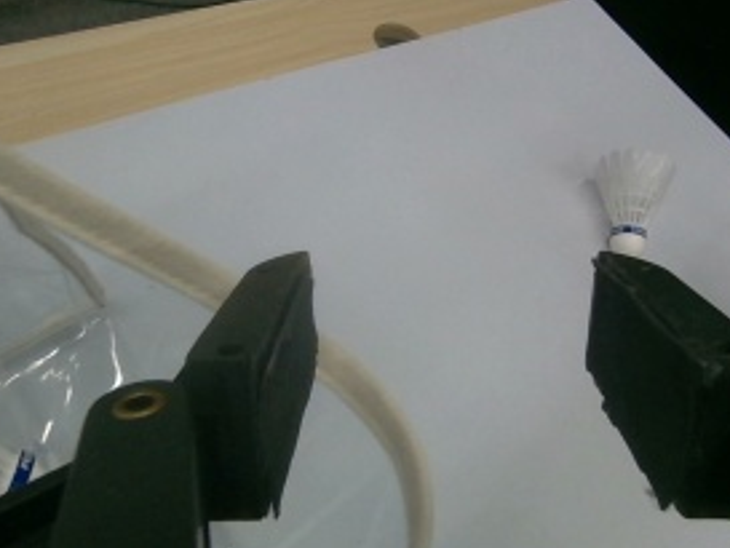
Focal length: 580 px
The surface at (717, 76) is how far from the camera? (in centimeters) The surface at (717, 76) lies at roughly 64.3 cm from the camera.
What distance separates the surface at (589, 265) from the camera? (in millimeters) From where the picture was taken, the surface at (589, 265) is about 431 mm away.
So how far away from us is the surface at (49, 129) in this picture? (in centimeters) From the lens, the surface at (49, 129) is about 38.3 cm away.
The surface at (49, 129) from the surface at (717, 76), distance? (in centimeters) Taking depth into account, the surface at (49, 129) and the surface at (717, 76) are 68.0 cm apart.
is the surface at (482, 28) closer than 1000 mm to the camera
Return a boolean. true
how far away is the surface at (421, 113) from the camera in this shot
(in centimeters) The camera sees the surface at (421, 113) at a depth of 45.9 cm.
